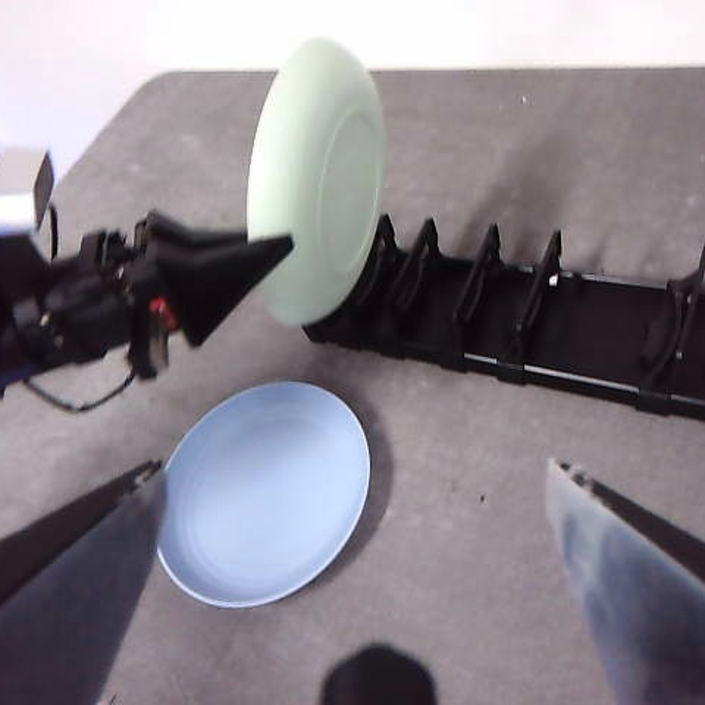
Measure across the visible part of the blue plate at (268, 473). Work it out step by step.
True size ~ 19.7 cm
Edge pixels: (254, 605), (276, 384)
Size in pixels = sqrt((276 - 254)**2 + (605 - 384)**2) = 222 px
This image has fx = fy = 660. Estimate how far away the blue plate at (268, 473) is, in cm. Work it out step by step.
Distance from the camera = focal length * true size / size in pixels = 660 * 19.7 / 222 = 58.6 cm
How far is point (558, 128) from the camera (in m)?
0.715
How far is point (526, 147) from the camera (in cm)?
71.5
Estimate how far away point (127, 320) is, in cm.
40.0
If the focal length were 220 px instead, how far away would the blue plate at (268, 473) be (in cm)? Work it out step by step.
Distance from the camera = focal length * true size / size in pixels = 220 * 19.7 / 222 = 19.5 cm
